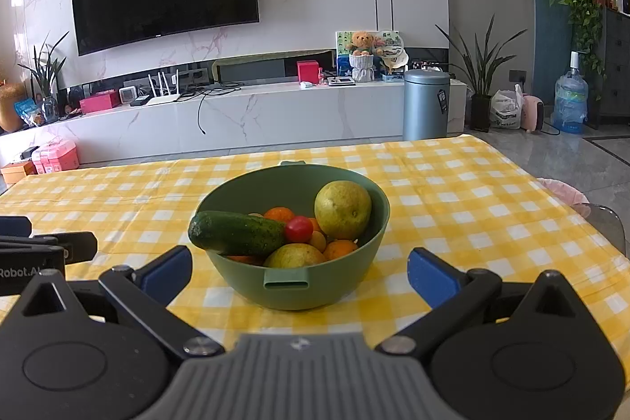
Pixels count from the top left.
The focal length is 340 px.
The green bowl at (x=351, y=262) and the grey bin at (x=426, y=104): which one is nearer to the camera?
the green bowl

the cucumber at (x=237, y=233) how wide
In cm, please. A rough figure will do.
4 centimetres

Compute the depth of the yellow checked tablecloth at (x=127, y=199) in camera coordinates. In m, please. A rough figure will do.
0.55 metres

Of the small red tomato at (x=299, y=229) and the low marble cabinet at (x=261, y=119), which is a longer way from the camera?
the low marble cabinet

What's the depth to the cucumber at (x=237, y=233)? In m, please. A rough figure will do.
0.26 metres

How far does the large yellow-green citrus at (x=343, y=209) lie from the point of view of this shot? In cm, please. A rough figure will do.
33 centimetres

